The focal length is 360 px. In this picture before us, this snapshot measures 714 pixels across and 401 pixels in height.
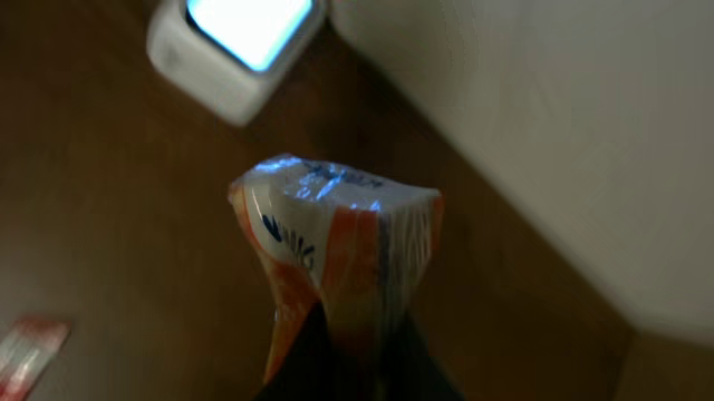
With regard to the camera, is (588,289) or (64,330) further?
(588,289)

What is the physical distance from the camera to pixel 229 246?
1.100ft

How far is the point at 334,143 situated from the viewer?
38.4 cm

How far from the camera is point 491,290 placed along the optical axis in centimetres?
48.3

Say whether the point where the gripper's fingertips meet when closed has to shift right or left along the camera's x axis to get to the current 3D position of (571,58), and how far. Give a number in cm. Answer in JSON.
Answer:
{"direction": "right", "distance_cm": 17.8}

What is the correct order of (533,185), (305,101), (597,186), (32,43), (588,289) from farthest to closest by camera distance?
(588,289) → (533,185) → (597,186) → (305,101) → (32,43)

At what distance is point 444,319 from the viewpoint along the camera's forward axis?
44.7 centimetres

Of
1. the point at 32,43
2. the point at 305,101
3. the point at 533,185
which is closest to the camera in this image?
the point at 32,43

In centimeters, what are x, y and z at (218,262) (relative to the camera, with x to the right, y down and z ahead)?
(-12.4, 5.8, 33.1)

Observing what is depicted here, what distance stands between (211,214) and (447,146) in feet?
0.94

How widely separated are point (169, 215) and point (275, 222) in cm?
26.8

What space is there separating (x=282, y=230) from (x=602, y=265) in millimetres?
632

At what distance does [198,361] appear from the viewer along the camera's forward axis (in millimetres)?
322

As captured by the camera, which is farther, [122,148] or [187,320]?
[187,320]

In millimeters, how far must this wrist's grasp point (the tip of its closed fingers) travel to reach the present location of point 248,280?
271

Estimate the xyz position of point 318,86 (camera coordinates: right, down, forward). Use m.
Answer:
(-0.037, -0.117, 0.377)

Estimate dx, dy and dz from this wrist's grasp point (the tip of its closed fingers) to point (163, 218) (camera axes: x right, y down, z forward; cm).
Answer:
(-16.4, -1.7, 21.7)

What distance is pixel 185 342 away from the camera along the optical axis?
1.042 feet

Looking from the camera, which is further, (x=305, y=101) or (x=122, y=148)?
(x=305, y=101)

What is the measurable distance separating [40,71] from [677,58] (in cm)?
47.3

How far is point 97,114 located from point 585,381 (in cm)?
73.4

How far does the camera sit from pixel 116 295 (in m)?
0.29

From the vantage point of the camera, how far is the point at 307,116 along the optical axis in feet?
1.22

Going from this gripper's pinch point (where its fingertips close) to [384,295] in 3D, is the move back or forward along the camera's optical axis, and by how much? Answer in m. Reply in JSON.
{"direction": "back", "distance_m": 0.021}

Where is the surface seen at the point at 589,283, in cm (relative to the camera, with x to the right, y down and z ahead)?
(38.1, 13.7, 57.9)

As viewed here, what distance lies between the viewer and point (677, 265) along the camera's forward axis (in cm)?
47.3

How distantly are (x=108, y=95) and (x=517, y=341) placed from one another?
556mm
